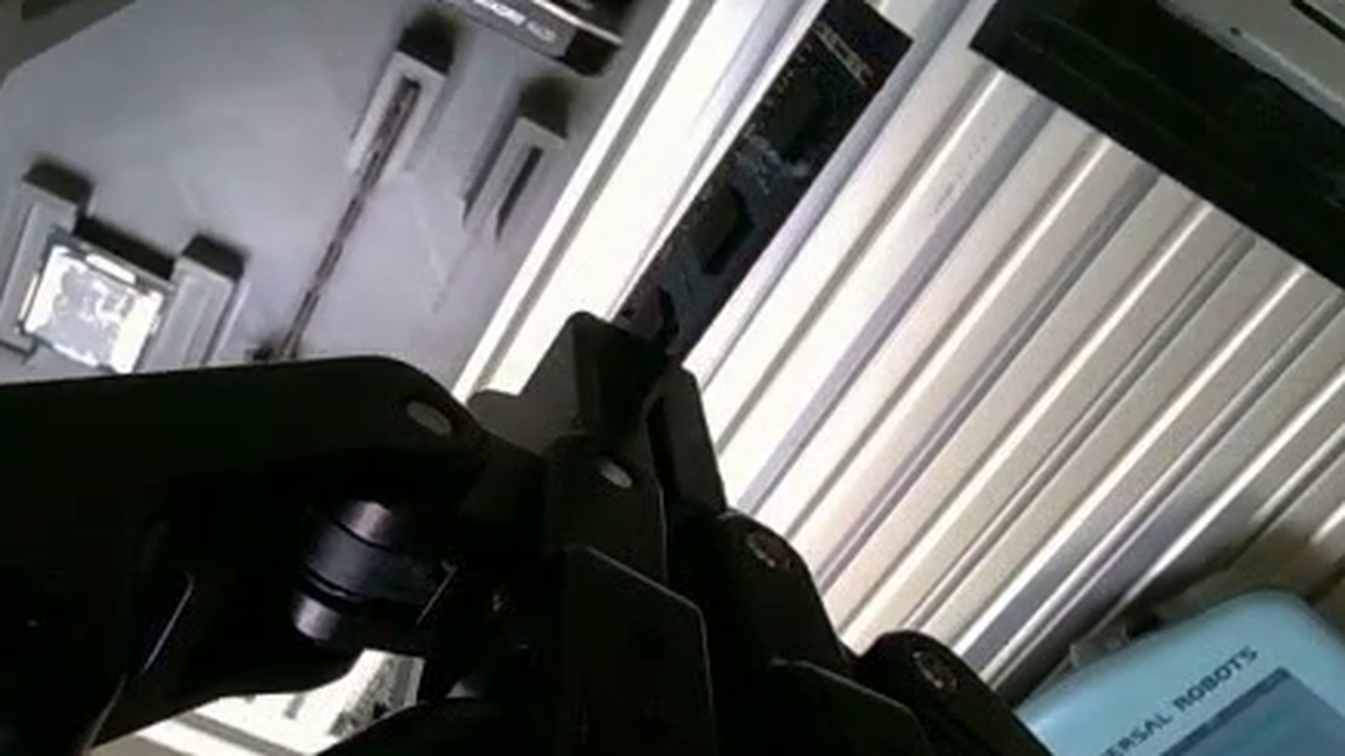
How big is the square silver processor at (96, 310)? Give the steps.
Actual size ≈ 3.5 cm
Endpoints: (34, 279), (150, 337)
Size in pixels = sqrt((150 - 34)^2 + (337 - 279)^2) = 130 px
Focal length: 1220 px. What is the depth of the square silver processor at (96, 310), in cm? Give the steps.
Distance from the camera = focal length * actual size / size in pixels = 1220 * 3.5 / 130 = 32.8 cm
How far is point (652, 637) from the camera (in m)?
0.092
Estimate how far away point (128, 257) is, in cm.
35.5
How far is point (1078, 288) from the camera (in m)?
0.369
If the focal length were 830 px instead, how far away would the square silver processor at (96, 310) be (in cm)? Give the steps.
Distance from the camera = focal length * actual size / size in pixels = 830 * 3.5 / 130 = 22.3 cm
